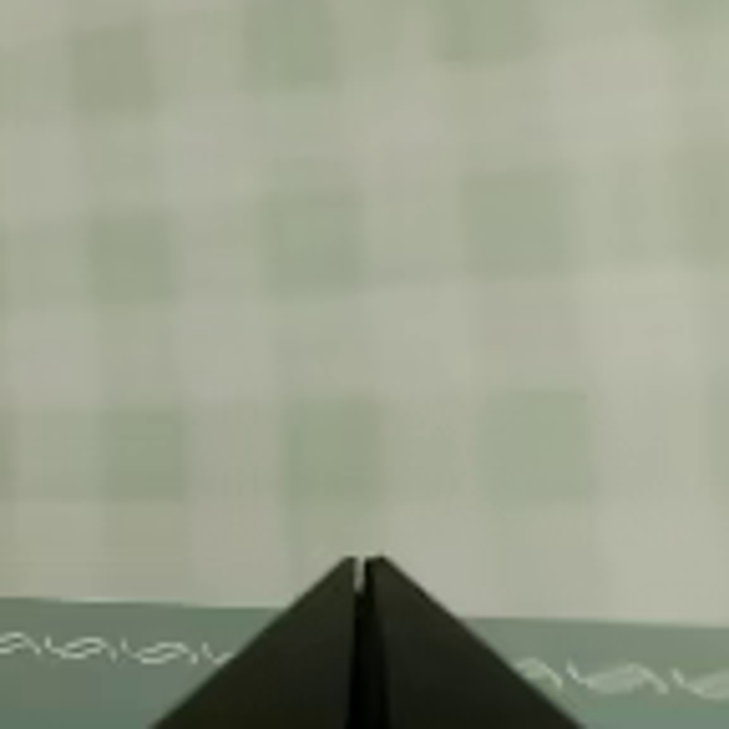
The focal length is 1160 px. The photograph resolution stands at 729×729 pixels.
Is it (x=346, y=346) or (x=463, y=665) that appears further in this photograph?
(x=346, y=346)

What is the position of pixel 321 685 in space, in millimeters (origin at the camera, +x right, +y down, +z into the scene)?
(-5, 40, 143)

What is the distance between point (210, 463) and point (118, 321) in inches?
2.86

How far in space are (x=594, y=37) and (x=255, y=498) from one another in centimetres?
22.0

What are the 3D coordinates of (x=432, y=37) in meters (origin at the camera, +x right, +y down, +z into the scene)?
(0.026, -0.125, 0.445)

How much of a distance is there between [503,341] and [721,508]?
0.324 feet

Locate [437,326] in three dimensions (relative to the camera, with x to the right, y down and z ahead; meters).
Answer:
(0.028, -0.015, 0.448)

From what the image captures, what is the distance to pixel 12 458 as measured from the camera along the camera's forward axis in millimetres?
504

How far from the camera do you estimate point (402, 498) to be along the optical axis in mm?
448

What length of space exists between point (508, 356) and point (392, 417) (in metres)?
0.051

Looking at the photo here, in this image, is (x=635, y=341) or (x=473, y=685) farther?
(x=635, y=341)

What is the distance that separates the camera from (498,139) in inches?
17.29

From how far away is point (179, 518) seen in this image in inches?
18.84

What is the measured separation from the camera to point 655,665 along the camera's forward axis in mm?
418

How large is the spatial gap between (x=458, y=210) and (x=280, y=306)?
8.2 cm

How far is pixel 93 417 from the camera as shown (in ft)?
1.615

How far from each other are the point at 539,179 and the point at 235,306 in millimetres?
133

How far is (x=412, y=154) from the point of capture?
17.70 inches

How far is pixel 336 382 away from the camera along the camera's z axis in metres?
0.460

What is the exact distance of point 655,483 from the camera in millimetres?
419

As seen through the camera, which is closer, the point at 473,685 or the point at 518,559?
the point at 473,685
